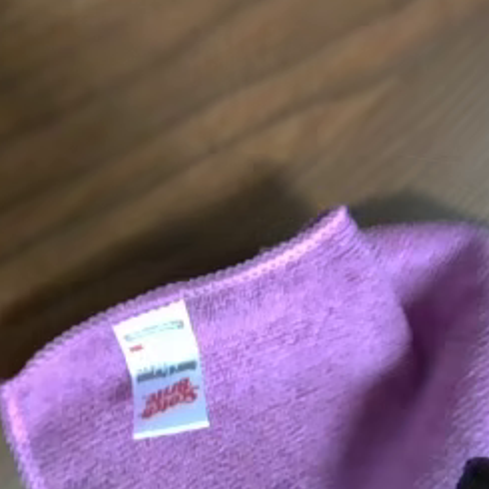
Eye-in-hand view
Q1. I'd like the real length of the small white tag at (156, 336), please.
(A) 0.034 m
(B) 0.048 m
A1. A

Q2. Would the small white tag at (156, 336) make it through a 0.009 m-wide passage?
(A) No
(B) Yes
A2. A

Q3. How far is the small white tag at (156, 336) to the purple cloth at (418, 348)?
(A) 0.021 m
(B) 0.175 m
(C) 0.042 m
(D) 0.086 m
A3. D

Q4. What's the camera's distance to the small white tag at (156, 336)?
(A) 0.173 m
(B) 0.364 m
A4. A

